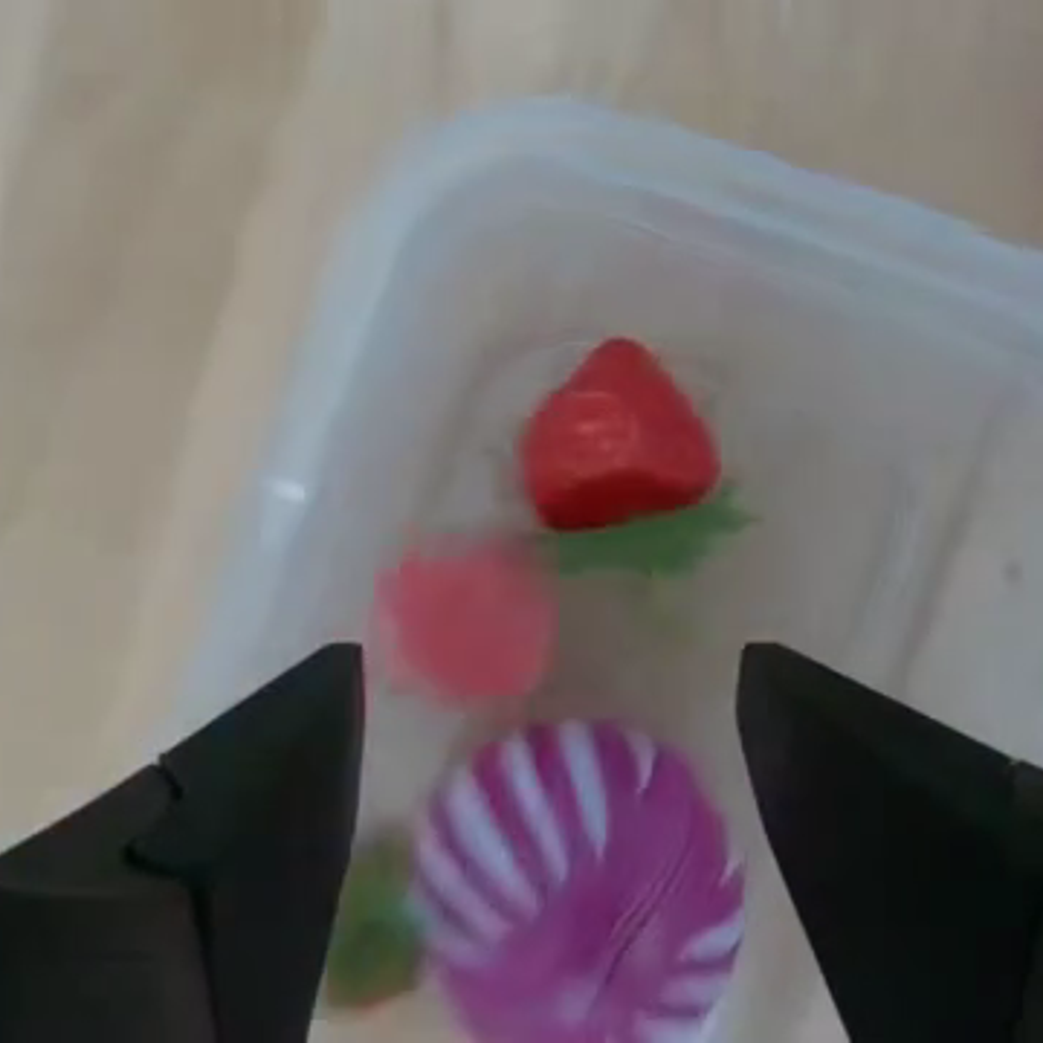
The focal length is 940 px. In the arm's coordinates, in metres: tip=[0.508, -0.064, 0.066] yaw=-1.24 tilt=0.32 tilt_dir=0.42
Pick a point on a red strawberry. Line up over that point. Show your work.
Red strawberry: pixel (618, 436)
Going straight down, the gripper lands at: (545, 638)
Error right in the picture ≈ 0.011 m
Error up in the picture ≈ 0.032 m
Picture right, in the arm's axes = (cos(yaw), sin(yaw)) = (cos(-1.24), sin(-1.24)) = (0.325, -0.946)
Picture up, in the arm's axes = (-sin(yaw), cos(yaw)) = (0.946, 0.325)
Move = error right × picture right + error up × picture up = 0.011 × (0.325, -0.946) + 0.032 × (0.946, 0.325) = (0.034, 0.000) m
Goal = tip + move = (0.508, -0.064) + (0.034, 0.000) = (0.542, -0.064) m
Distance to move = √(0.034² + 0.000²) = 0.034 m
Already lined up (within 0.02 m)? 0.034 ≥ 0.02, so no
